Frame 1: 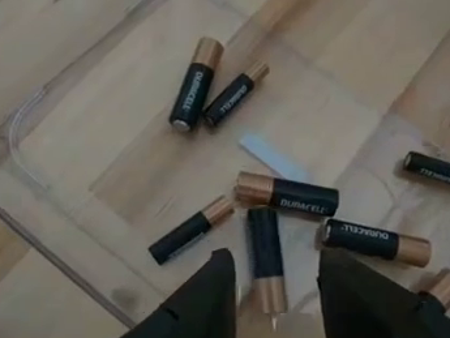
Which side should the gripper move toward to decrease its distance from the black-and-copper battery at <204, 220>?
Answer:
left
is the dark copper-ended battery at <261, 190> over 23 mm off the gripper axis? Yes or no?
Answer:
No
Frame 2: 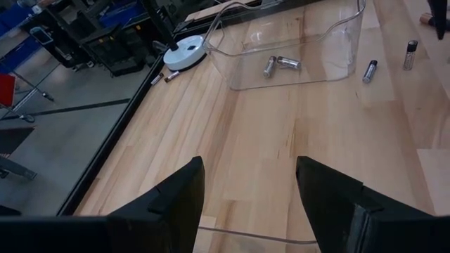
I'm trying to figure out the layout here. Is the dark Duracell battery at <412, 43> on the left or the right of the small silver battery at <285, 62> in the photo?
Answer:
right
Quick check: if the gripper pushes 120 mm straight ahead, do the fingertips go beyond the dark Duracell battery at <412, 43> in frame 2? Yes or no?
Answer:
No
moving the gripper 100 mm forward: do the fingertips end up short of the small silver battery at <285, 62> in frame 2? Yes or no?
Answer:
Yes
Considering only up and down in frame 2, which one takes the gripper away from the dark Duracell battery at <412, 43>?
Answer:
down
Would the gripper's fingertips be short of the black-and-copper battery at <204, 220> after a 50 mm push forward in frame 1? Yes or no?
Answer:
Yes
